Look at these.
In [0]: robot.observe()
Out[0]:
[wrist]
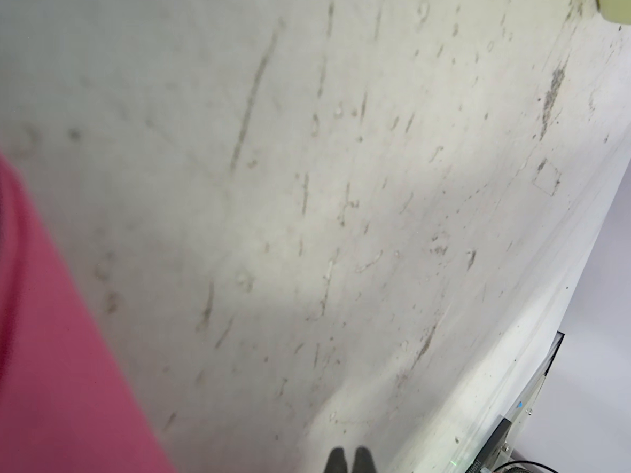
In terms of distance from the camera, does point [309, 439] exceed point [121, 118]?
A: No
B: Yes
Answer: B
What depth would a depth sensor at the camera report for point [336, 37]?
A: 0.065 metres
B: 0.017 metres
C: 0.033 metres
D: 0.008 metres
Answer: A
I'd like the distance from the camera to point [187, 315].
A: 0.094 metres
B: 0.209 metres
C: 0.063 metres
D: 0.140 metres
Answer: C
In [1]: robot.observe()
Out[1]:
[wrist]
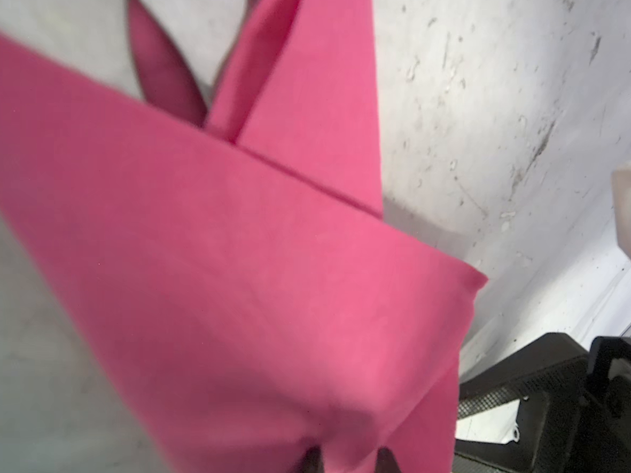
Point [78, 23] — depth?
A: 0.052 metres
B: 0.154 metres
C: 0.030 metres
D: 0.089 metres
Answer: A
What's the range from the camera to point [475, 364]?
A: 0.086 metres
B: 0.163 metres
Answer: B
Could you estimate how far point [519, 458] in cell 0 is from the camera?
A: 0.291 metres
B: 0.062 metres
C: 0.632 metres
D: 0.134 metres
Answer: C
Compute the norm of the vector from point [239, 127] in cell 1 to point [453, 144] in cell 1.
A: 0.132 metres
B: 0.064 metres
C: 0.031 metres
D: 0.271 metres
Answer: B
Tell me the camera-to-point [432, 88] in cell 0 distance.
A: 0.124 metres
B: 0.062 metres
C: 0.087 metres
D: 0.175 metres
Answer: C
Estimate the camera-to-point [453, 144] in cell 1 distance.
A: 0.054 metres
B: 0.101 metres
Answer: B
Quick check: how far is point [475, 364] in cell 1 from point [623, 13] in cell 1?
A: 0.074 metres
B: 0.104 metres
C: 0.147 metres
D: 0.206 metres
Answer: C
